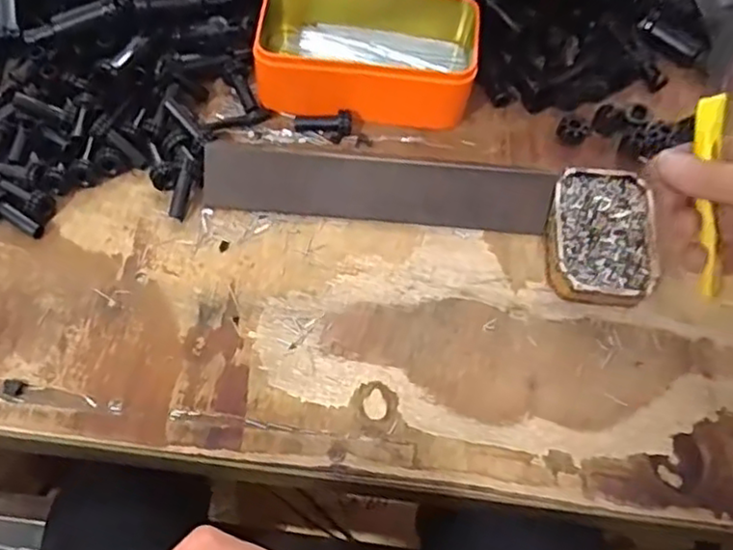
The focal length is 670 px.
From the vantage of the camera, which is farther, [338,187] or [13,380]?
[338,187]

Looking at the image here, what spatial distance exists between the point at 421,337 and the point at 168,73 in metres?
0.236

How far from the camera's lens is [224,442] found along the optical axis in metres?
0.362

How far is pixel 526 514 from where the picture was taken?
0.411 meters

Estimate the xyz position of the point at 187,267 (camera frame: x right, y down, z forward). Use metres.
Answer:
(-0.112, -0.004, 0.412)

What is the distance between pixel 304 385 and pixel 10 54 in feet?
1.006

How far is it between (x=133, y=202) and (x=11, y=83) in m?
0.120

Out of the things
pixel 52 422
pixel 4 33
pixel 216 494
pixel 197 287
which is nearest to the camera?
pixel 52 422

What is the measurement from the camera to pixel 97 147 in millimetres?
432

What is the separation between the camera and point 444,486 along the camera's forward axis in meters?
0.363

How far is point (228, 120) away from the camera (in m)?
0.463

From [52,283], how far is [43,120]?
11.1 centimetres

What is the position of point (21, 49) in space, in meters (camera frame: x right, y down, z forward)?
(-0.233, -0.150, 0.453)

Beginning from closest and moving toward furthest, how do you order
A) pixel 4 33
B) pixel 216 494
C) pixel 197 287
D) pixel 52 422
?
pixel 52 422 → pixel 197 287 → pixel 4 33 → pixel 216 494

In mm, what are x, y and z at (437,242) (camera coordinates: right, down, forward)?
(44, -19, 436)

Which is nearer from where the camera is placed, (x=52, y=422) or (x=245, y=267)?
(x=52, y=422)

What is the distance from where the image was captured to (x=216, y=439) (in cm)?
36.2

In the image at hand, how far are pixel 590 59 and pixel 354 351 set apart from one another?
0.901 feet

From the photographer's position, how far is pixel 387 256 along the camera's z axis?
0.429 meters

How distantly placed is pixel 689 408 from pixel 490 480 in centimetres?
12.6

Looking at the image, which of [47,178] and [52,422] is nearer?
[52,422]

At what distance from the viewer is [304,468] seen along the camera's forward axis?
361 millimetres

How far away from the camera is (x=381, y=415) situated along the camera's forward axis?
0.377m
